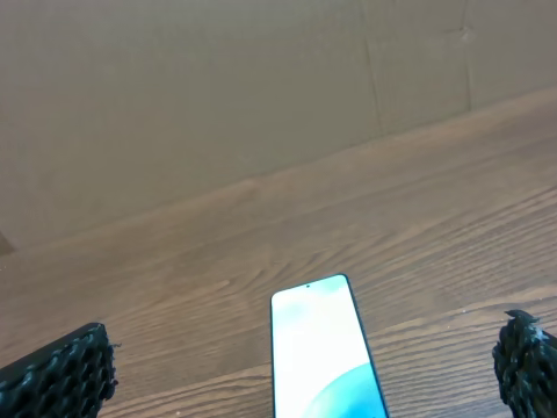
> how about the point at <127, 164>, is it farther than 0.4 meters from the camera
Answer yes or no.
Yes
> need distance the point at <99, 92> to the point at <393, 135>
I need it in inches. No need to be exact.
18 inches
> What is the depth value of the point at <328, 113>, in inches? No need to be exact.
Roughly 23 inches.
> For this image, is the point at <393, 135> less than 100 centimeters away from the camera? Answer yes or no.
Yes
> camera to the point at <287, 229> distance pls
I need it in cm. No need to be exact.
46 centimeters or so.
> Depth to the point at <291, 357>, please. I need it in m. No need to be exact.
Roughly 0.30 meters.
